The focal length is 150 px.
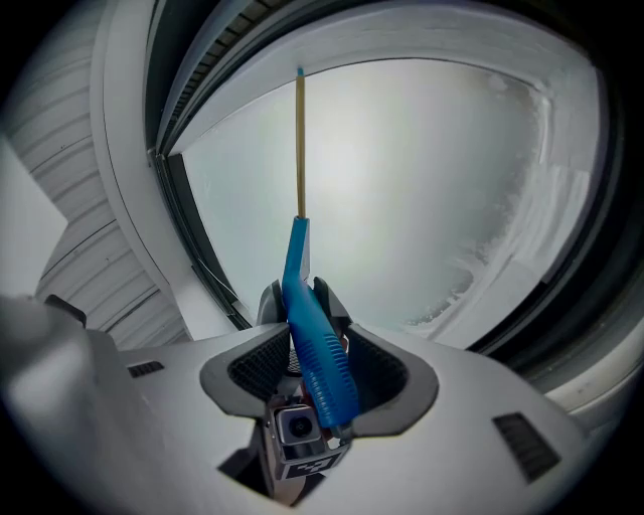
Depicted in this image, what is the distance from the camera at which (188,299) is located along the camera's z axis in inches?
34.82

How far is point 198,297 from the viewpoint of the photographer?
2.969 feet

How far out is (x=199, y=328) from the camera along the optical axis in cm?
72.7

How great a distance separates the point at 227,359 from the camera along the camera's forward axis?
47 millimetres

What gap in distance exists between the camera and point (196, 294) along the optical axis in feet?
3.040

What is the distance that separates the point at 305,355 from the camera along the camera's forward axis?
3.08 inches

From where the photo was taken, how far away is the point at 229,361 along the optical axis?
0.046 m
